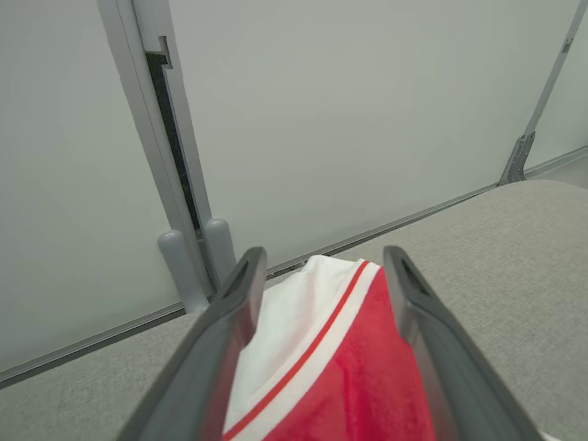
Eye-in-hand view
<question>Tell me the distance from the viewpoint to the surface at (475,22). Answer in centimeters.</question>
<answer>about 52.9 cm</answer>
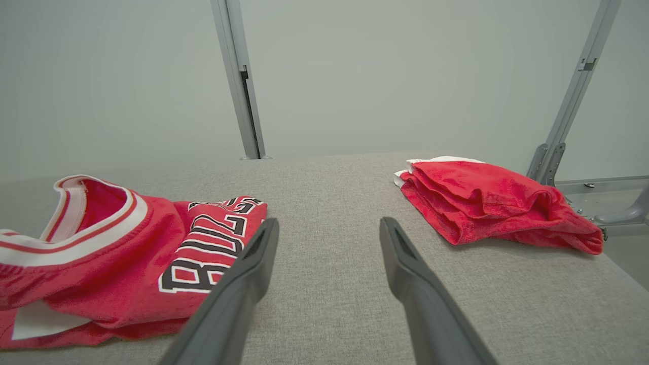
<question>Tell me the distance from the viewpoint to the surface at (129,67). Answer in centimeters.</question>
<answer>about 66.2 cm</answer>
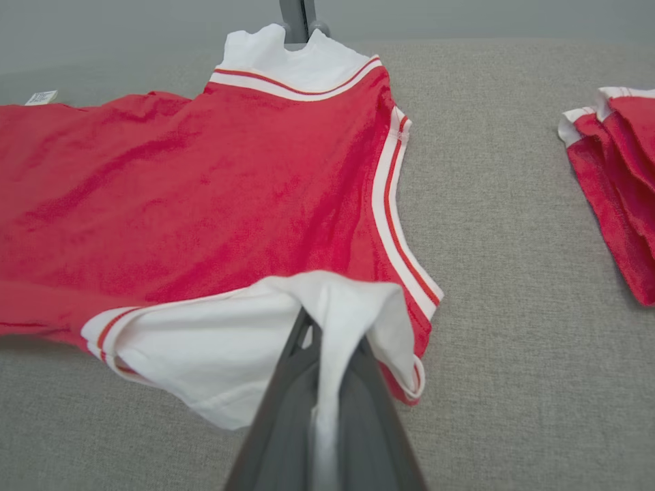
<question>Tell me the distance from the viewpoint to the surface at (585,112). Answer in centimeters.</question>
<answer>about 23.4 cm</answer>
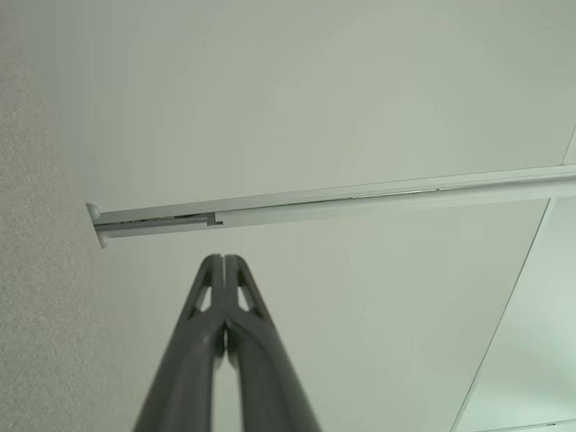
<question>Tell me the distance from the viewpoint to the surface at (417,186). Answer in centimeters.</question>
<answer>about 69.4 cm</answer>
